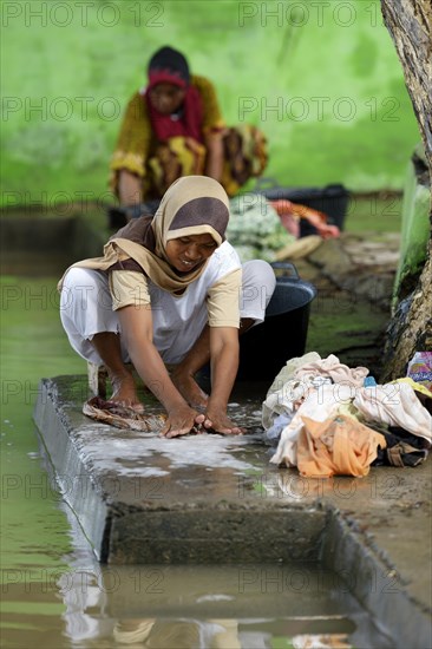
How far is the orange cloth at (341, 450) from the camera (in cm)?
678.9
